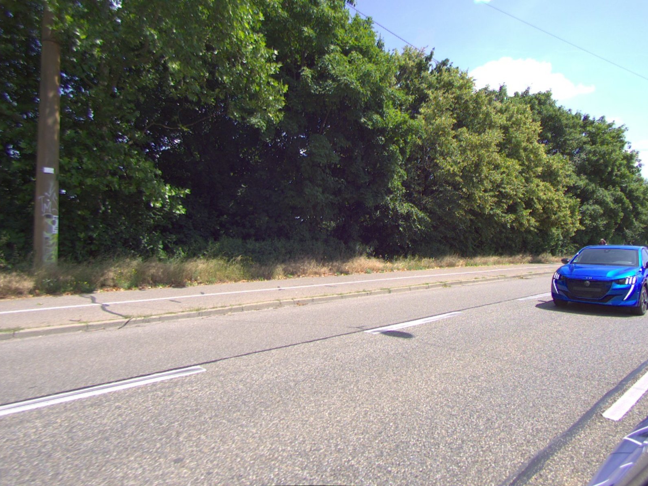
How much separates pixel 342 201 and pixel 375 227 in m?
2.88

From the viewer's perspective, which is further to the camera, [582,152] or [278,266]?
[582,152]

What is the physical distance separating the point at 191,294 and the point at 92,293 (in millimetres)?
2261

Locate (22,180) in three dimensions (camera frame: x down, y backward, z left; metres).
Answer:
(-1.74, -11.38, 8.74)

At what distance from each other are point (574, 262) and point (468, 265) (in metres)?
11.2

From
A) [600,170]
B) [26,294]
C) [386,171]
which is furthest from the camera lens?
[600,170]

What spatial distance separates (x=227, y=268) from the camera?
1262cm

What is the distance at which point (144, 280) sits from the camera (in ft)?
35.0

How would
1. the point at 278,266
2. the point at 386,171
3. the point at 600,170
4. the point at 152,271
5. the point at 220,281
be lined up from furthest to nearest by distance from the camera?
the point at 600,170, the point at 386,171, the point at 278,266, the point at 220,281, the point at 152,271

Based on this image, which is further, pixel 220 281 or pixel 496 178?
pixel 496 178

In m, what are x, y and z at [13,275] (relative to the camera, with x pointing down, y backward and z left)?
(0.69, -8.78, 6.91)

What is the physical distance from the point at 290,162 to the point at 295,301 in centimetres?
669

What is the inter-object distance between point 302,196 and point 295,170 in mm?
1802

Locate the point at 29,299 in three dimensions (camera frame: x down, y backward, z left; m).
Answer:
(1.15, -8.45, 6.31)

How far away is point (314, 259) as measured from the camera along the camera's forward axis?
15746 mm

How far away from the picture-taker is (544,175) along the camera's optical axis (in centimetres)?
2728

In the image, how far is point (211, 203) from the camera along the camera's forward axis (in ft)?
53.7

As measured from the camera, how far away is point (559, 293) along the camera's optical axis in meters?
9.47

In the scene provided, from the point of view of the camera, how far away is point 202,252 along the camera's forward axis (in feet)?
43.1

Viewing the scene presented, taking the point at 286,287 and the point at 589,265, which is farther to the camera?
the point at 286,287

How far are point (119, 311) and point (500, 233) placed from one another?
2223 cm

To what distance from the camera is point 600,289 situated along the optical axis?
877 centimetres

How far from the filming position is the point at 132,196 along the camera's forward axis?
12.1 metres
